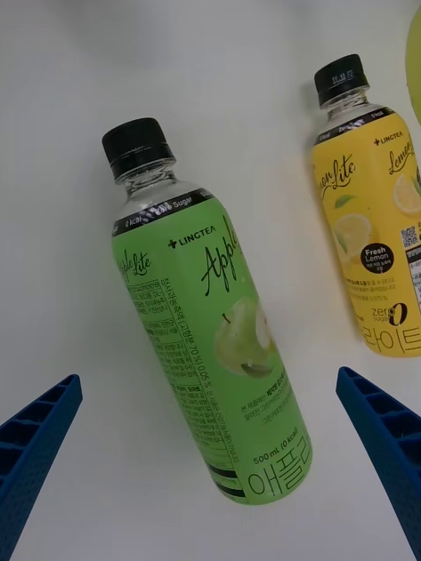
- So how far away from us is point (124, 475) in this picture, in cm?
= 20.8
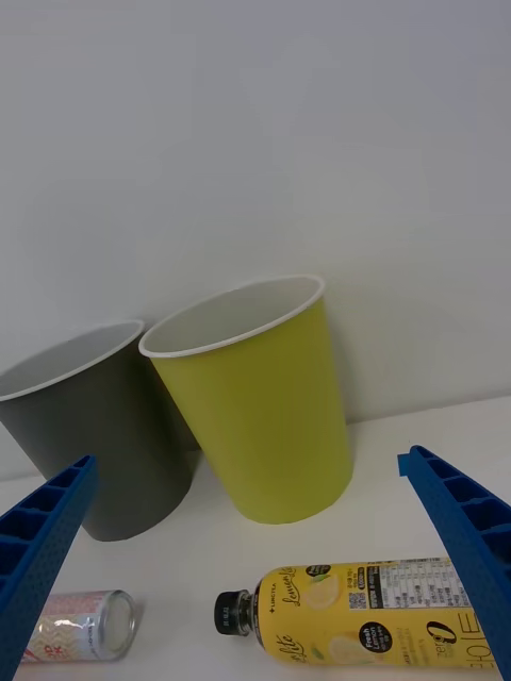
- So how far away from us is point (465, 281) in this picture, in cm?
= 48.8
